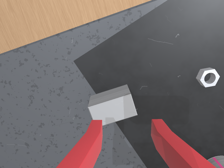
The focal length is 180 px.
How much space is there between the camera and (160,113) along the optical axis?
22.1 centimetres

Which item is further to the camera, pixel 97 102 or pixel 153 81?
pixel 153 81

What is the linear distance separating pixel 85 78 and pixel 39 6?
2.615 feet

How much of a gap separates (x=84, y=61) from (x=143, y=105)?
86mm

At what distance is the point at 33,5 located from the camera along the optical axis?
84.7 cm

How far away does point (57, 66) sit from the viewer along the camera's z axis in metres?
0.203

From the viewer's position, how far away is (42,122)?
220 mm

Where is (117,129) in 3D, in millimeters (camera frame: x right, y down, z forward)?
(6, 57, 226)

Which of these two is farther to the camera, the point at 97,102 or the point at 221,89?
the point at 221,89

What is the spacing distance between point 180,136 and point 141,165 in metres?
0.064

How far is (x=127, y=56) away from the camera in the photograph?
0.661 feet

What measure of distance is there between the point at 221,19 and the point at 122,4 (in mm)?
735

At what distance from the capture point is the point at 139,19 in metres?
0.191

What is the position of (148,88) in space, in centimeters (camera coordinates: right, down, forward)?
(4.3, 0.5, 21.2)

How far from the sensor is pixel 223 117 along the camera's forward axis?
22.5 centimetres

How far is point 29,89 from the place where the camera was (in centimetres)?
20.9

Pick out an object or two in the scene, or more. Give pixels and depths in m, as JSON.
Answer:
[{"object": "nut", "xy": [212, 78], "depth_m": 0.207}, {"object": "block", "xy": [112, 105], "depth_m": 0.178}]
